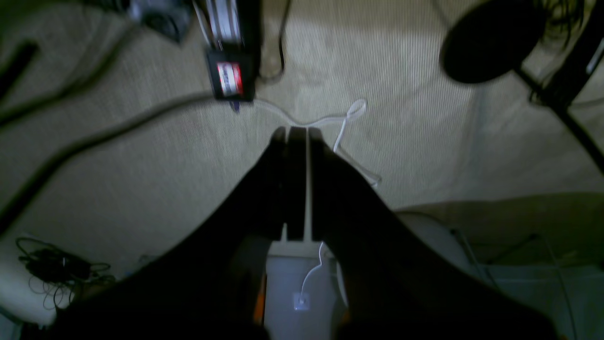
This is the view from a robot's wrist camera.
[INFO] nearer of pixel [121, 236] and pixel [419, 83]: pixel [419, 83]
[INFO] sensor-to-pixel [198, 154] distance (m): 0.899
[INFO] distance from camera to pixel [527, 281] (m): 1.337
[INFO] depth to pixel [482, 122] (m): 0.794
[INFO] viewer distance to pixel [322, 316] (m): 1.517
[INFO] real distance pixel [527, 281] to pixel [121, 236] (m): 2.097
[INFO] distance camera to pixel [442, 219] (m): 1.184
